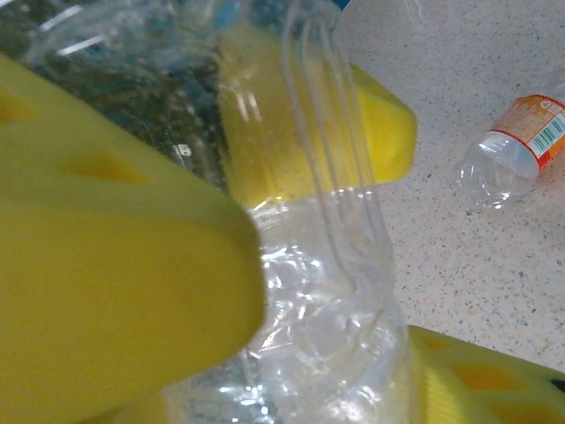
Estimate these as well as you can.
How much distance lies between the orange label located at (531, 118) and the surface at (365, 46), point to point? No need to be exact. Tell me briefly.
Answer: Looks like 354mm.
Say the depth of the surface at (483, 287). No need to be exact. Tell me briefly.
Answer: The surface at (483, 287) sits about 288mm away.
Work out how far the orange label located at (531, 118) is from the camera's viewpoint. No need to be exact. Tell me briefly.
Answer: 266mm from the camera.
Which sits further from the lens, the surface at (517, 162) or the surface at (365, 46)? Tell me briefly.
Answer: Probably the surface at (365, 46).
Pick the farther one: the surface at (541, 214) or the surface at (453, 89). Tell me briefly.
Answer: The surface at (453, 89) sits farther back.
